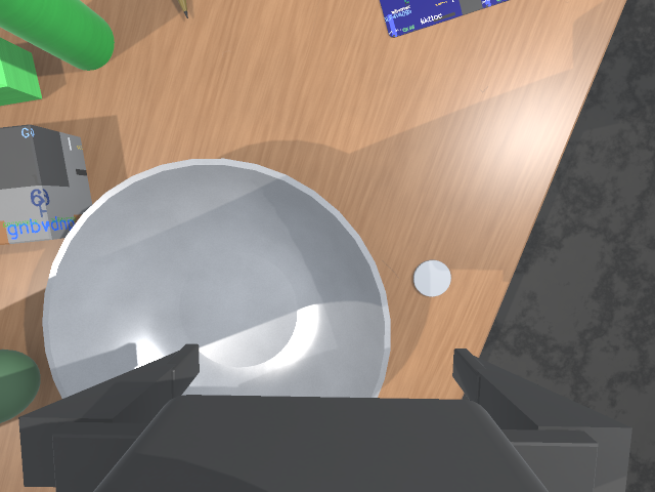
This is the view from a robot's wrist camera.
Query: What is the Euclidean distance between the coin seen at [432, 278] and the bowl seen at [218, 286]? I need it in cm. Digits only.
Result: 13.3
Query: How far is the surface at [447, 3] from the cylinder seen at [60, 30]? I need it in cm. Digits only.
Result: 20.4
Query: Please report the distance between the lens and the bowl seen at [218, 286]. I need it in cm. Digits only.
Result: 22.9
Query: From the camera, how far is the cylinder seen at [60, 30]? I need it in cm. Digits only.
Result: 18.0
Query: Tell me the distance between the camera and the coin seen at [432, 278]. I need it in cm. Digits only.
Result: 22.9
